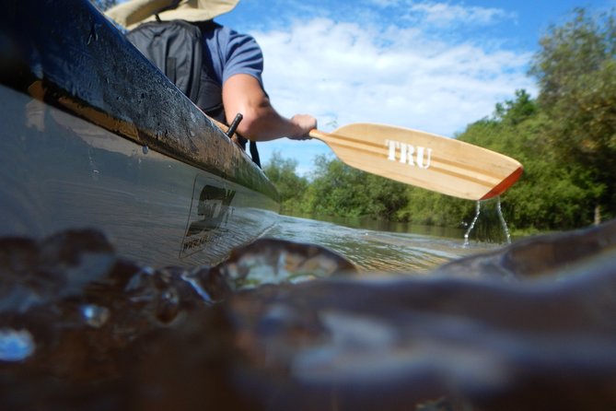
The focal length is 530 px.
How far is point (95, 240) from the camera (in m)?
0.389
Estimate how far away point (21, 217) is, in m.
0.445
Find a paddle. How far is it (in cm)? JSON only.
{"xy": [423, 160], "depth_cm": 125.6}
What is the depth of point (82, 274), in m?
0.380
